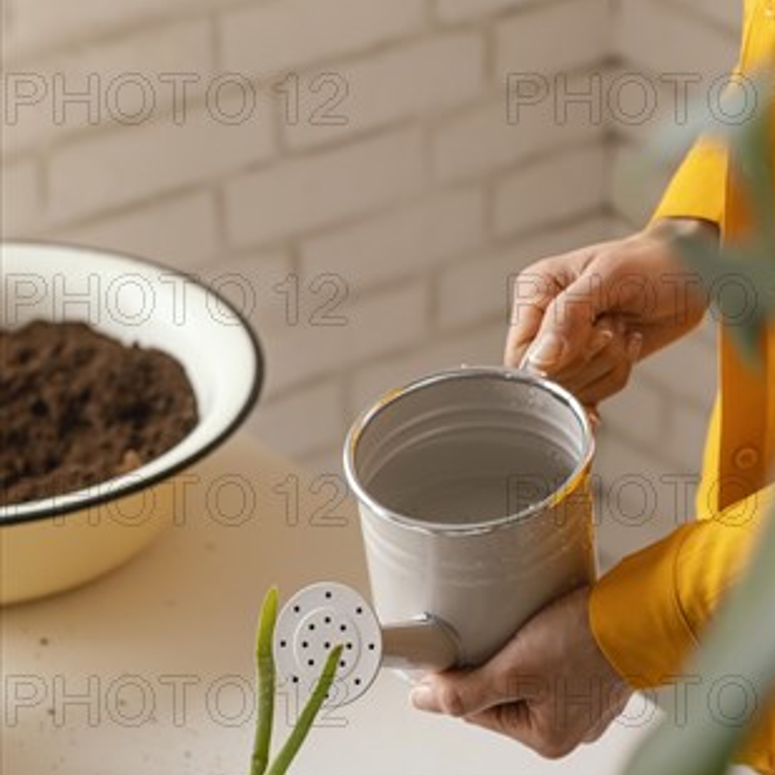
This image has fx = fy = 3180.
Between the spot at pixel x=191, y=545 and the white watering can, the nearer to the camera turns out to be the white watering can.
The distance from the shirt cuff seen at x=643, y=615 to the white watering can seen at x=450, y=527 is 15 cm.
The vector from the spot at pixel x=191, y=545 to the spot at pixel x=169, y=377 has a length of 12 cm.
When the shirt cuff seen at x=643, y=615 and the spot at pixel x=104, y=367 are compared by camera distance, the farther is the spot at pixel x=104, y=367.
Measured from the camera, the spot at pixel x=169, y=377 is 216 cm away.
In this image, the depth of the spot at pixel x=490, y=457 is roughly 173 cm.
